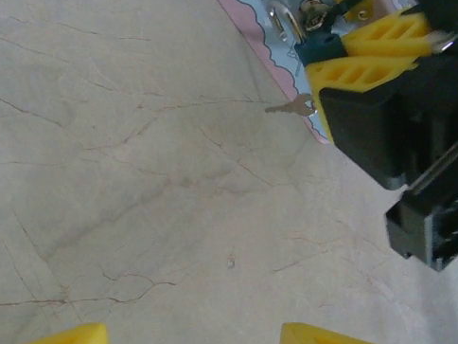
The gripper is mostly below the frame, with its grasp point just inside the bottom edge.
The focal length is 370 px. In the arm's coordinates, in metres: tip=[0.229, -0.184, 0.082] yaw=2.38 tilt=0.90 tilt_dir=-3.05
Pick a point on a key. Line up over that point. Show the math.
Key: at (296, 107)
Where the gripper would land: (83, 317)
Error right in the picture ≈ 0.137 m
Error up in the picture ≈ 0.122 m
Picture right, in the arm's axes = (cos(yaw), sin(yaw)) = (cos(2.38), sin(2.38)) = (-0.724, 0.690)
Picture up, in the arm's axes = (-sin(yaw), cos(yaw)) = (-0.690, -0.724)
Move = error right × picture right + error up × picture up = 0.137 × (-0.724, 0.690) + 0.122 × (-0.690, -0.724) = (-0.183, 0.006) m
Goal = tip + move = (0.229, -0.184) + (-0.183, 0.006) = (0.046, -0.178) m
Length of the move = √((-0.183)² + 0.006²) = 0.183 m
Lined up to begin with (within 0.02 m)? 0.183 ≥ 0.02, so no
